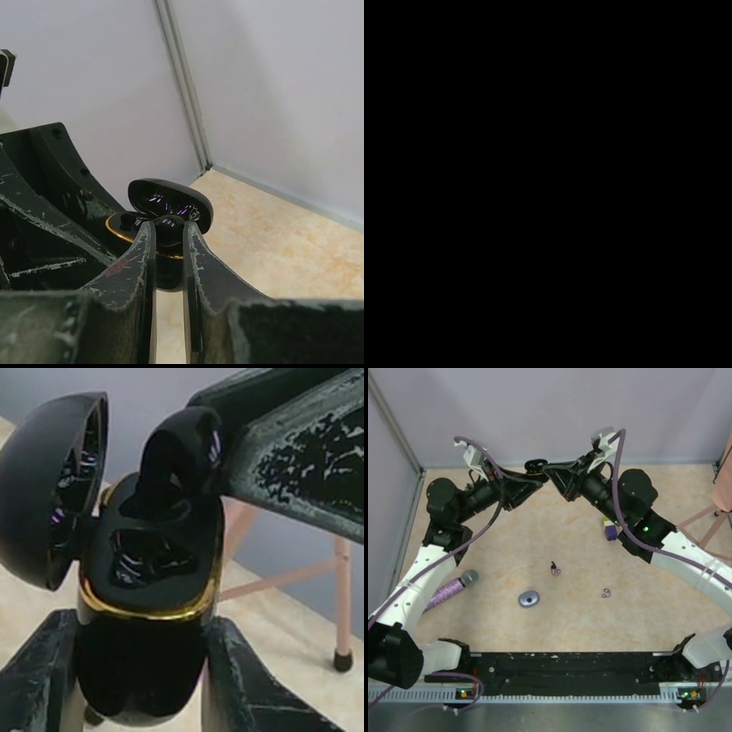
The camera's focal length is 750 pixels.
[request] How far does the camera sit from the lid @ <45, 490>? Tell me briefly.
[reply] Maybe 11.0cm.
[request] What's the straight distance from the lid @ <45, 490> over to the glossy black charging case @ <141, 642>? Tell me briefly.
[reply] 2.8cm or so.
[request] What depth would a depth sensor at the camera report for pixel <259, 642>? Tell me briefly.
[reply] I'd say 78.4cm.
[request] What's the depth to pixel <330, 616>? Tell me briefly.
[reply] That's 86.6cm.
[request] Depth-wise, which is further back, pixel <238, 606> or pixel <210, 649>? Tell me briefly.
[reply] Pixel <238, 606> is further.
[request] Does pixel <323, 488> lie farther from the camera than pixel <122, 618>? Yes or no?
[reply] yes
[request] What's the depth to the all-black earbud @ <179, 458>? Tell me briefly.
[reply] About 13.5cm.
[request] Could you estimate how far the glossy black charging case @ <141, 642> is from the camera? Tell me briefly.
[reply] Roughly 11.6cm from the viewpoint.
